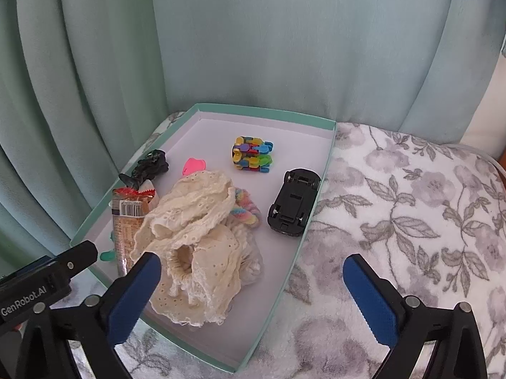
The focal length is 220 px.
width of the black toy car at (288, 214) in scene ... 3.4cm
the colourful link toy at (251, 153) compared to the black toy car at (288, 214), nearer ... The black toy car
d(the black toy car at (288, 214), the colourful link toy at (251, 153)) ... 8.8cm
